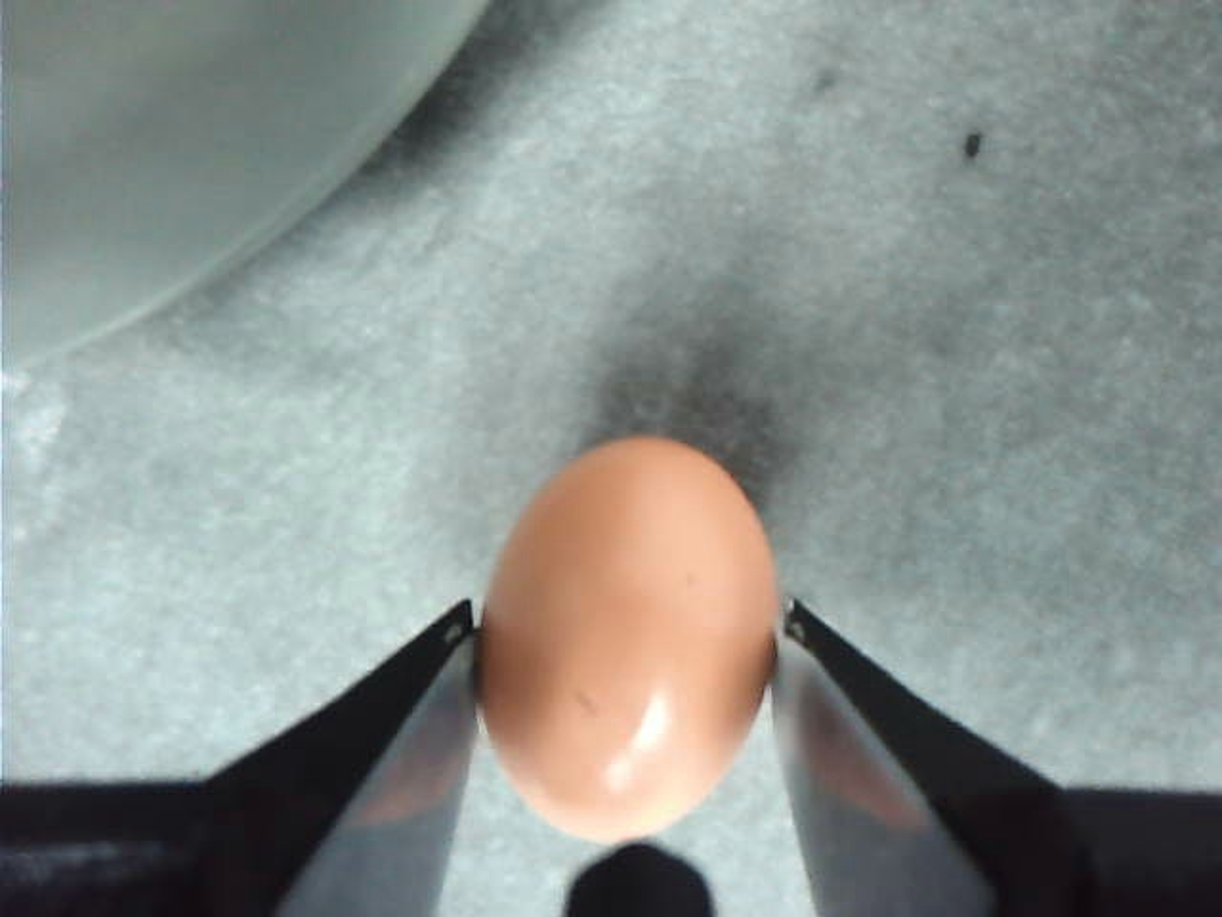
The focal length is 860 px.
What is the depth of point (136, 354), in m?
0.153
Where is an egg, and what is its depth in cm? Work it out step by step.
Pixel: (634, 602)
Edges: (563, 829), (690, 447)
Span in the image = √((690 - 563)² + (829 - 447)²) = 403 px
Real span ≈ 5.4 cm
Depth = focal length × real span / span in the image = 860 × 5.4 / 403 = 11.5 cm
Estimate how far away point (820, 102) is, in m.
0.135
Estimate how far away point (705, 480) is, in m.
0.119
